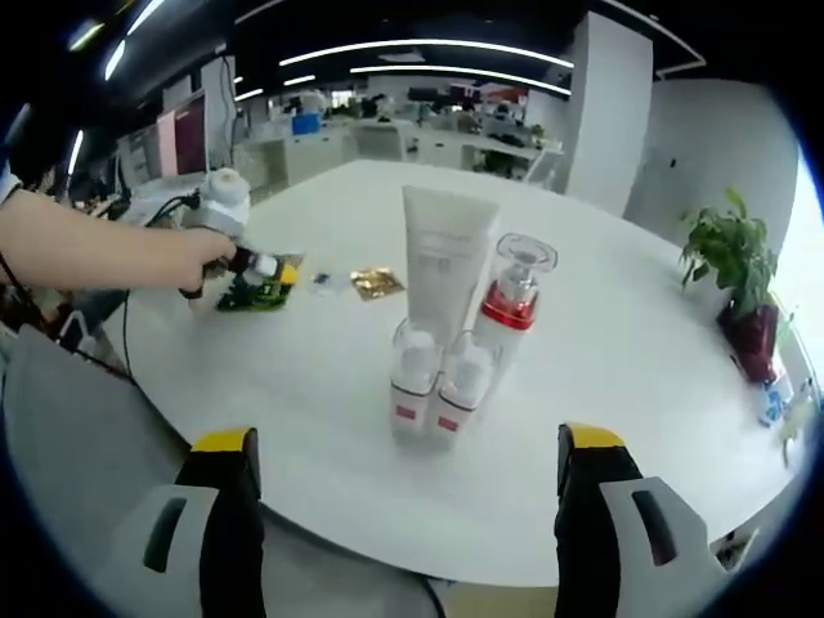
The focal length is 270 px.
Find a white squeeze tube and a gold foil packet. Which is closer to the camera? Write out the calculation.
White squeeze tube: pixel (451, 225), depth ~ 16.1 cm
Gold foil packet: pixel (374, 283), depth ~ 39.4 cm
Depths: 16.1 < 39.4
Closer to the camera: white squeeze tube
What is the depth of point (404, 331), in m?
0.161
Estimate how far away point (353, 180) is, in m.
0.819
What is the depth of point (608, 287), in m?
0.428
